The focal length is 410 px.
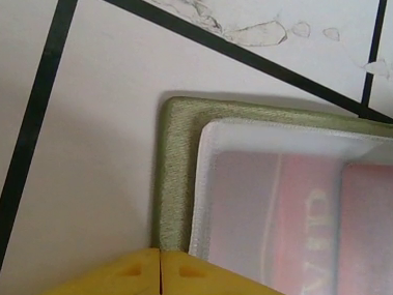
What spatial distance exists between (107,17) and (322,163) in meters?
0.071

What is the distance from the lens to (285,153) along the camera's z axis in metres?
0.113

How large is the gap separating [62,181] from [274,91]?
0.207 ft

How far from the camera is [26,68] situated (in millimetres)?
78

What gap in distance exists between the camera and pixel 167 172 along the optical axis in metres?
0.096

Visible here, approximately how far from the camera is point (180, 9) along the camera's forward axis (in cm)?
9.8

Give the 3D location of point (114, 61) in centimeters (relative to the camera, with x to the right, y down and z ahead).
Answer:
(-1.8, -1.9, 8.9)

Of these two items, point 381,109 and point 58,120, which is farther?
point 381,109

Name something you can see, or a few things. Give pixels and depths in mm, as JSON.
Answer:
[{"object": "card holder", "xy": [177, 172], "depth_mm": 98}]

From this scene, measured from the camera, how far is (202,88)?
103 millimetres

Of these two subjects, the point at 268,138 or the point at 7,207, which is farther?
the point at 268,138

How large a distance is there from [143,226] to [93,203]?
0.014 metres

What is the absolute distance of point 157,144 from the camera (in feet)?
0.317

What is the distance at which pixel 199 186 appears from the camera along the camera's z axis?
0.100 metres

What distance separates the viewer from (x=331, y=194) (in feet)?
0.398

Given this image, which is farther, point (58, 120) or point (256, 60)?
point (256, 60)

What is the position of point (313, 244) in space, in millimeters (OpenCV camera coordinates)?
(32, 27, 120)

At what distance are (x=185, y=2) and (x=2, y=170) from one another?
0.057 meters
